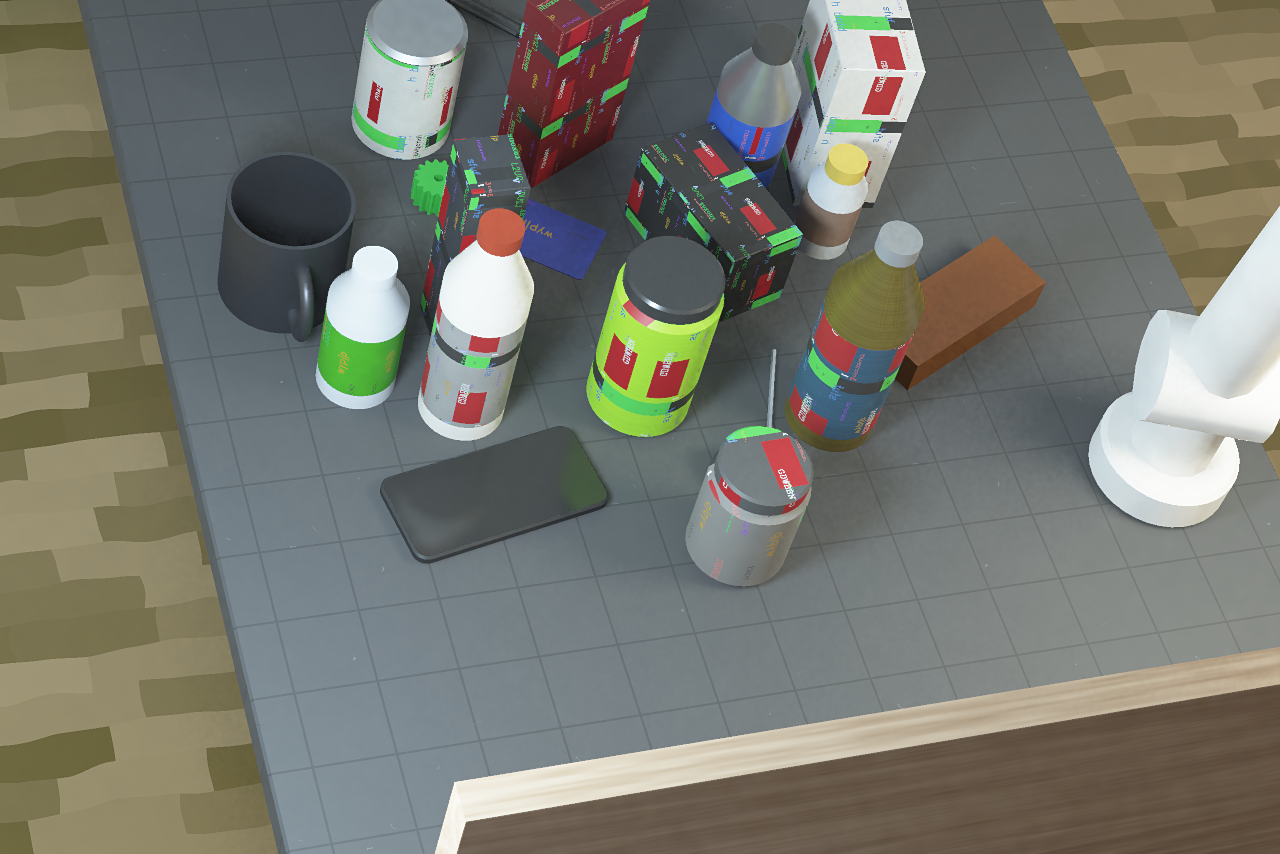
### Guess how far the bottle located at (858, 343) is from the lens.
About 187 centimeters from the camera.

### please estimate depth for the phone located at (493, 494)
Roughly 188 centimeters.

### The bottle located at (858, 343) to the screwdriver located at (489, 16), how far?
Looks like 47 centimeters.

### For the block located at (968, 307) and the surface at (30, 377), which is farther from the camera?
I think the surface at (30, 377).

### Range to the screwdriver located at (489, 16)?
That's 215 centimeters.

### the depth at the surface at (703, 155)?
I'd estimate 202 centimeters.

